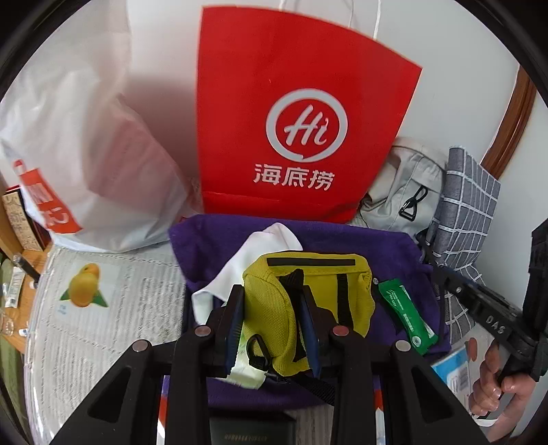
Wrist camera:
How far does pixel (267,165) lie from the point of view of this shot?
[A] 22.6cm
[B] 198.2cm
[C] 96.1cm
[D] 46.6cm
[A] 22.6cm
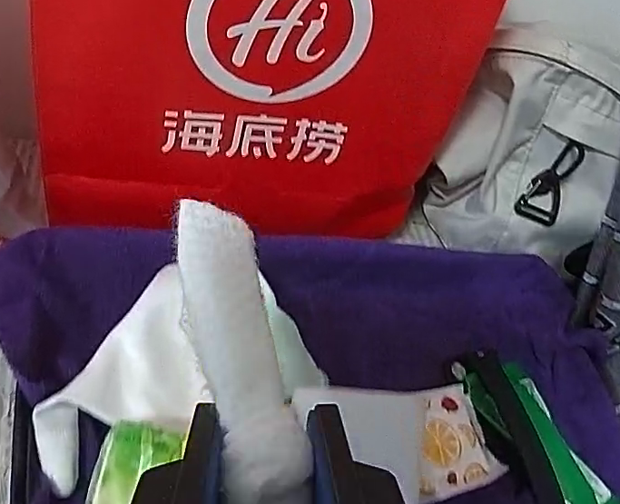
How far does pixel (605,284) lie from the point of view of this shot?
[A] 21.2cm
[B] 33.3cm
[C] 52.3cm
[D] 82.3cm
[B] 33.3cm
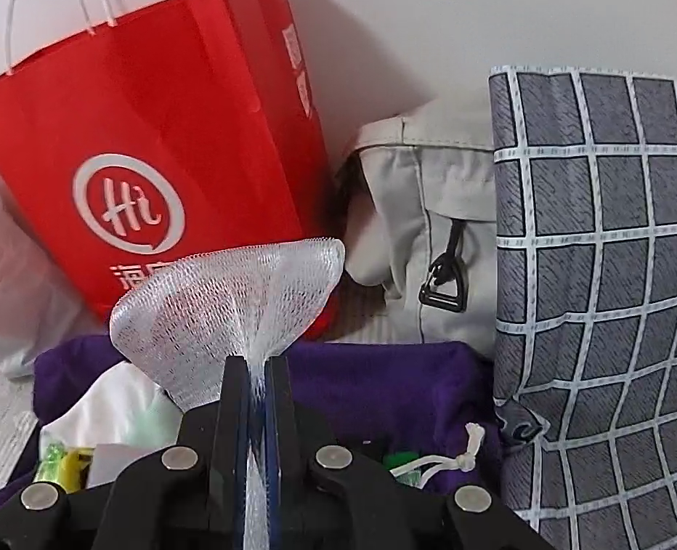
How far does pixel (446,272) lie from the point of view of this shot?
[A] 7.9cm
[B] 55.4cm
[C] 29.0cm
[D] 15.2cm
[C] 29.0cm
